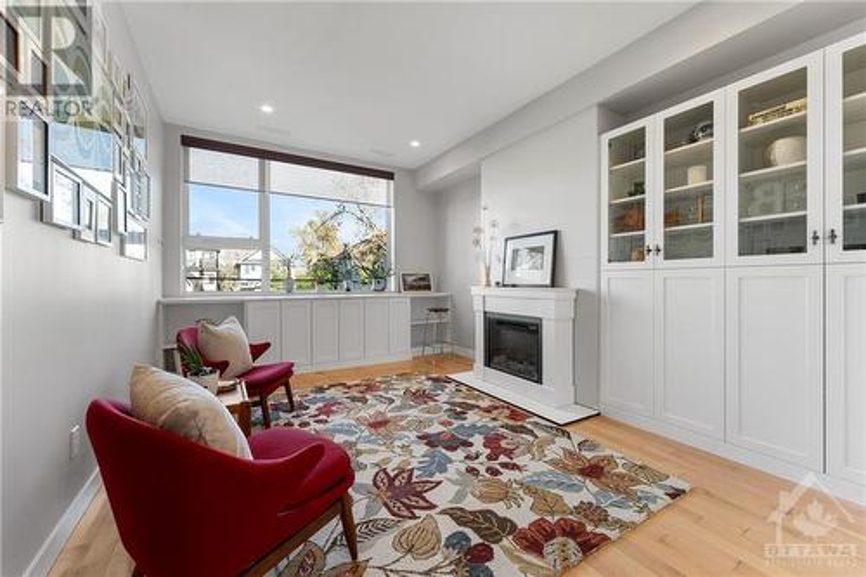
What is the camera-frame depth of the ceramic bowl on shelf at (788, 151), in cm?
218.8
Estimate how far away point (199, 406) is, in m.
1.138
